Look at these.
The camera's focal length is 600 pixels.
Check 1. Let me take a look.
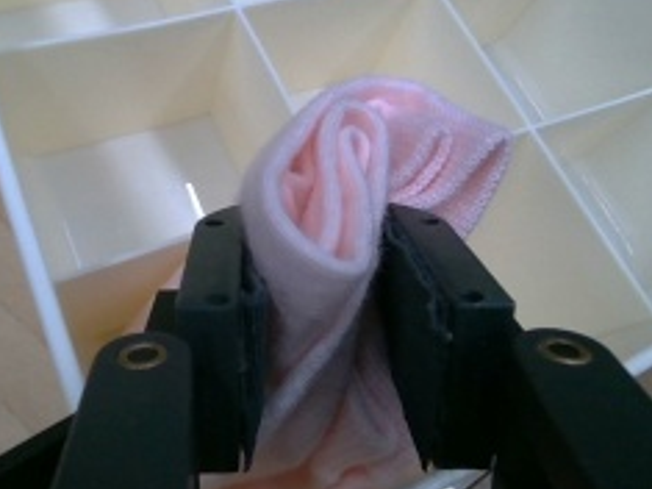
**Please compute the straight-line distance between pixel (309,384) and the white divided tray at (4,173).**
About 0.057 m.

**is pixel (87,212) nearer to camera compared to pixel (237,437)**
No.

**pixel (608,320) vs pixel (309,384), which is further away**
Pixel (608,320).

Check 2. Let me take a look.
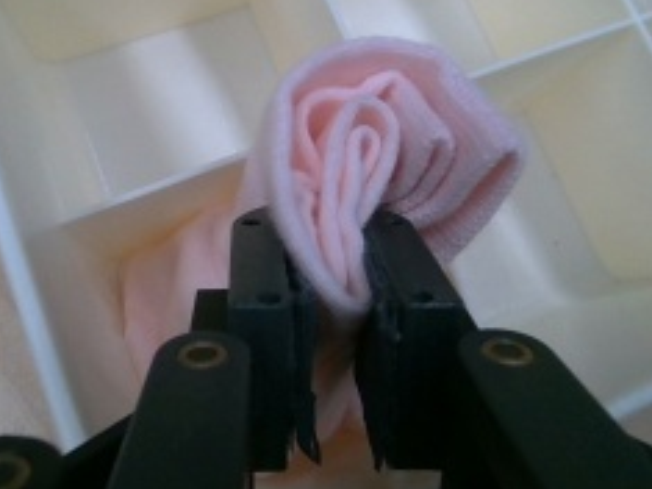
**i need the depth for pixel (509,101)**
About 0.157 m.

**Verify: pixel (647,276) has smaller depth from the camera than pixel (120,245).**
No.

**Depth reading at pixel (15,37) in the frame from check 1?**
About 0.183 m.

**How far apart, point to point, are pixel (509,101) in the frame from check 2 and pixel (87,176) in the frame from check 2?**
About 0.109 m.

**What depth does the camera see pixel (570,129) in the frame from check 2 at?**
About 0.164 m.

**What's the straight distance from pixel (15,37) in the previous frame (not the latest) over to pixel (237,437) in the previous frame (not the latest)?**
About 0.167 m.

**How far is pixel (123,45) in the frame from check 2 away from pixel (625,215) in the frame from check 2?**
About 0.139 m.

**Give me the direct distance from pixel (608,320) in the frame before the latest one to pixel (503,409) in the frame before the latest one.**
About 0.106 m.

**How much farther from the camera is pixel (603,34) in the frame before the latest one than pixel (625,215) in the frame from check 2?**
0.048 m.

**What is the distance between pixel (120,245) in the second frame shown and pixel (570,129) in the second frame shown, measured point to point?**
About 0.119 m.

